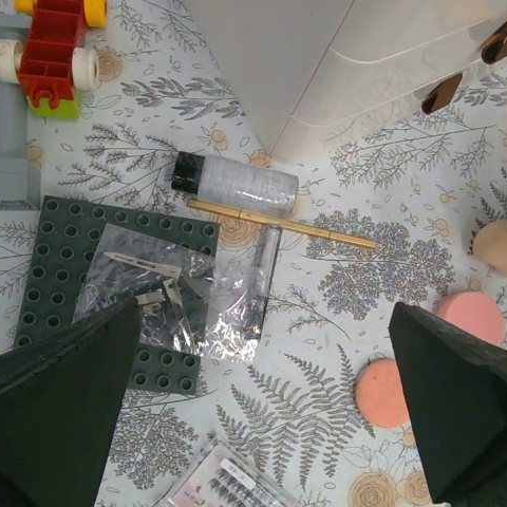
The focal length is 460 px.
Hooking the pink disc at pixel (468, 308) and towing it rightward across the picture would take it which way, away from the centre or toward the centre?
(A) away from the centre
(B) toward the centre

A

Want the pink disc farther from the image centre? Push it from which side, left or right?
(A) left
(B) right

A

